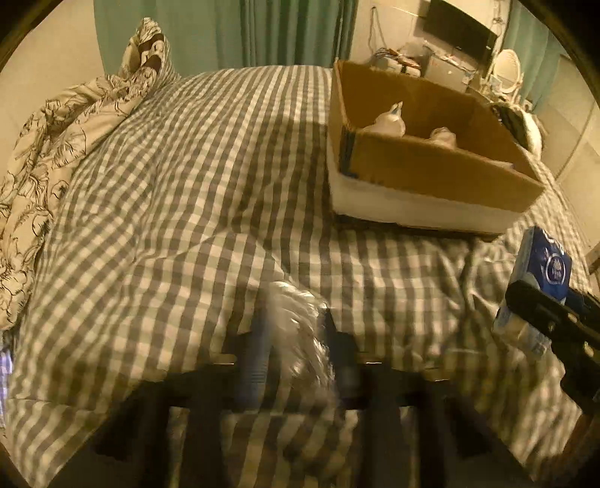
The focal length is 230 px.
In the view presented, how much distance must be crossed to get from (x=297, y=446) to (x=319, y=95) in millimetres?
472

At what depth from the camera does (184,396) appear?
6.2 cm

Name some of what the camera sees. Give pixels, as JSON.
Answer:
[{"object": "silver foil blister pack", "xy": [300, 337]}]

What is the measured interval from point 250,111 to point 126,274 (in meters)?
0.285

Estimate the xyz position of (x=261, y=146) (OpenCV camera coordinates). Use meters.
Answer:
(-0.040, -0.132, 0.262)

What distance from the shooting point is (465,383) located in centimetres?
12.7

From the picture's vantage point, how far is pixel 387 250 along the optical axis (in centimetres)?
19.8

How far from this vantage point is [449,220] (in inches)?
6.97

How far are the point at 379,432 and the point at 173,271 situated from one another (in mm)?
177

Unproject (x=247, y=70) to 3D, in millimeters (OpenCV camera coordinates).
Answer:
(-111, -440, 419)

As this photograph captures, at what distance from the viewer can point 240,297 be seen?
0.174 metres

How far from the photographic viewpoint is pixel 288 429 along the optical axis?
0.391 feet

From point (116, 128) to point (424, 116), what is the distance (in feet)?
1.561

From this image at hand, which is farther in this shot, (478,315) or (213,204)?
(213,204)

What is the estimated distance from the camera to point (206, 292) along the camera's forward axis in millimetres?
169

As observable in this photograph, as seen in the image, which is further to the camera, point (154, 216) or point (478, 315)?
point (154, 216)

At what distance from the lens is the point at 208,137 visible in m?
0.265
